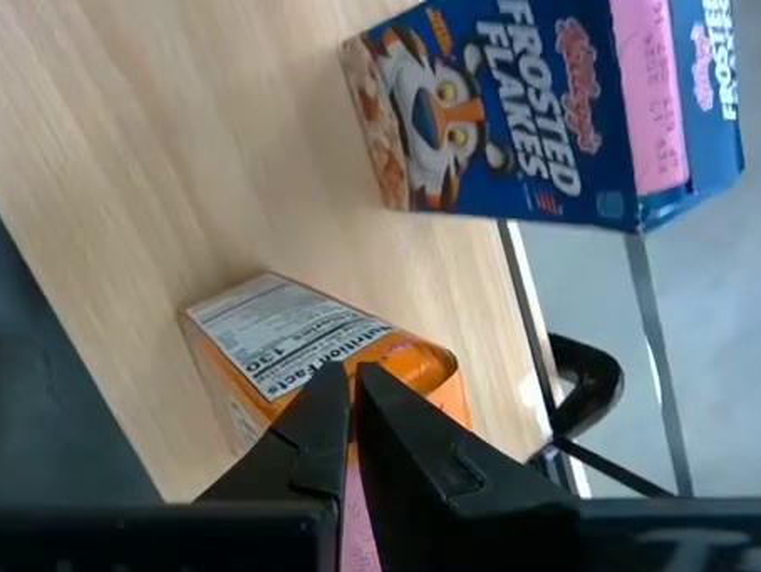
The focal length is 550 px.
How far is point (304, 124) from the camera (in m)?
0.221
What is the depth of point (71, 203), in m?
0.193
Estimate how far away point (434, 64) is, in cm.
17.4
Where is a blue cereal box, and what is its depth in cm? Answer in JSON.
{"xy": [548, 106], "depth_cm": 14.4}
